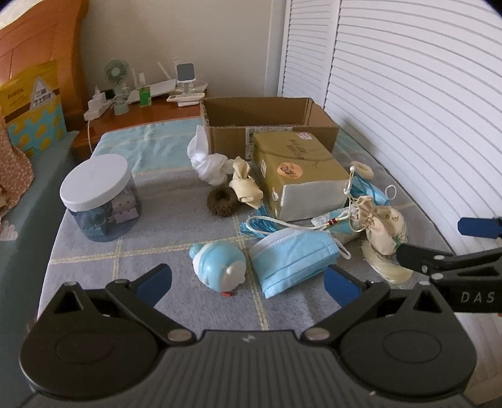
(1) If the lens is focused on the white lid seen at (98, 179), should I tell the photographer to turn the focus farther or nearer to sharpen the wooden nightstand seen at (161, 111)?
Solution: farther
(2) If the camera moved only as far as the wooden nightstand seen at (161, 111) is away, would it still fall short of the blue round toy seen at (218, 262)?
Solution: no
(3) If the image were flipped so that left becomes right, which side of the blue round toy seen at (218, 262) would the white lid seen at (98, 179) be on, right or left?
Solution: right
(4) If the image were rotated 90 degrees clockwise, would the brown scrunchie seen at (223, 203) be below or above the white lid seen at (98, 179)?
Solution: below
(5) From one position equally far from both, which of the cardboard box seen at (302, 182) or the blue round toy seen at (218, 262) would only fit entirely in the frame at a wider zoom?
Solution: the cardboard box
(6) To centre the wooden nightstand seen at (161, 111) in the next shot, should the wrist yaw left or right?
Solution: left
